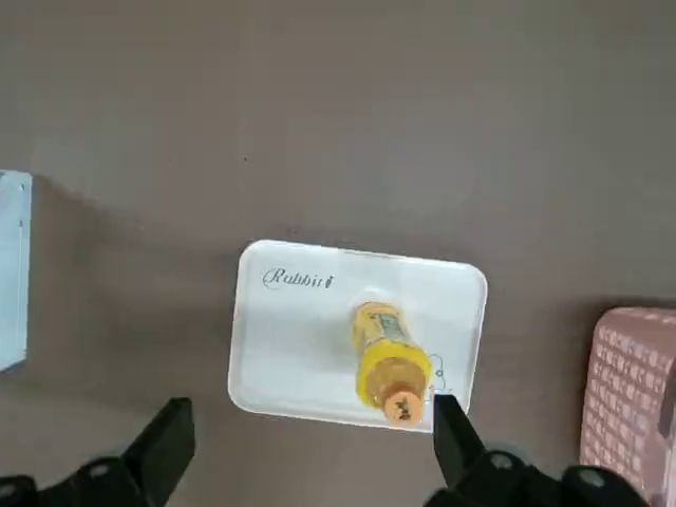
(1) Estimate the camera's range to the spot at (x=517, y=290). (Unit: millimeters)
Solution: The spot at (x=517, y=290) has a depth from the camera of 513 mm.
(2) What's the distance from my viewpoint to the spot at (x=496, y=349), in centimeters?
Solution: The spot at (x=496, y=349) is at a depth of 52.0 cm.
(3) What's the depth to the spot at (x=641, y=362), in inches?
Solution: Along the camera's viewing axis, the spot at (x=641, y=362) is 15.9 in out.
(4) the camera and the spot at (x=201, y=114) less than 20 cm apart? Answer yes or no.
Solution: no
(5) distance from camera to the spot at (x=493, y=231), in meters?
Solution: The spot at (x=493, y=231) sits 0.506 m from the camera.
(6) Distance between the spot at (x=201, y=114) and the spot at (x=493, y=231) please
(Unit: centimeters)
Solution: The vector from the spot at (x=201, y=114) to the spot at (x=493, y=231) has a length of 38.6 cm.
